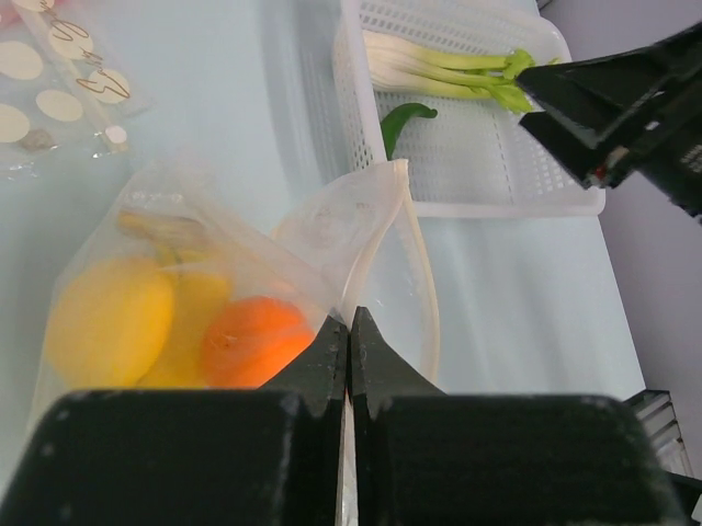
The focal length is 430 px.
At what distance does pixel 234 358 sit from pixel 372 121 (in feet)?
0.733

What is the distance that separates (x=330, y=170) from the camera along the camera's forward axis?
45.7 cm

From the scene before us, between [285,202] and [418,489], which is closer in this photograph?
[418,489]

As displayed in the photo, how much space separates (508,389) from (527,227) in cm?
22.9

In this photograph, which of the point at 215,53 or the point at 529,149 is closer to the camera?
the point at 215,53

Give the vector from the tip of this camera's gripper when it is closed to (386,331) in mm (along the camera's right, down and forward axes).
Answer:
(35, 50, 300)

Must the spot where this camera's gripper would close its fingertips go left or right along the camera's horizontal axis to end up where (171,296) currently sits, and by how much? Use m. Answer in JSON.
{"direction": "left", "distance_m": 0.125}

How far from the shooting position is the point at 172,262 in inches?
12.95

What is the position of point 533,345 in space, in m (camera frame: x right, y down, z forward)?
(0.235, 0.104, 0.561)

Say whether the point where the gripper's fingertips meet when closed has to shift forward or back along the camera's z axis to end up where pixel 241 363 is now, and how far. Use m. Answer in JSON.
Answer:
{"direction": "forward", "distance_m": 0.135}

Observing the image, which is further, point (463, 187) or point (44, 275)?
point (463, 187)

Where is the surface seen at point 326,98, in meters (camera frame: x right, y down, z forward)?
(-0.032, -0.187, 0.474)

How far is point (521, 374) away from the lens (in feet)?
1.772

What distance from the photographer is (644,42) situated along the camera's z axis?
2.198 ft

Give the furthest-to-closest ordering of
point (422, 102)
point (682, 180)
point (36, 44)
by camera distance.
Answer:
point (422, 102)
point (36, 44)
point (682, 180)

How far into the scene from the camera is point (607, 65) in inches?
10.96

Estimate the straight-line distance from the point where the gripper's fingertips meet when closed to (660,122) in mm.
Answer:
265

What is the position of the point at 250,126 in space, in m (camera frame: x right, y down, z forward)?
(-0.102, -0.138, 0.420)

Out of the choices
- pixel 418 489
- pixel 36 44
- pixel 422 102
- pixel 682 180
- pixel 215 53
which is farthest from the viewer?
pixel 422 102

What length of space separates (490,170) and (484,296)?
17.7cm

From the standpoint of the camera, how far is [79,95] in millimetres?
338

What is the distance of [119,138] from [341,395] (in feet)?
1.182

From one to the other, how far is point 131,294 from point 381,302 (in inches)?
9.76

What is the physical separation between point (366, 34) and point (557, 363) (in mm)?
477

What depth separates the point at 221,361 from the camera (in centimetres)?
28.9

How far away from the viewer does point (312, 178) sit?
44.3 centimetres

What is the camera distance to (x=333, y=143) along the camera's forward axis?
466 millimetres
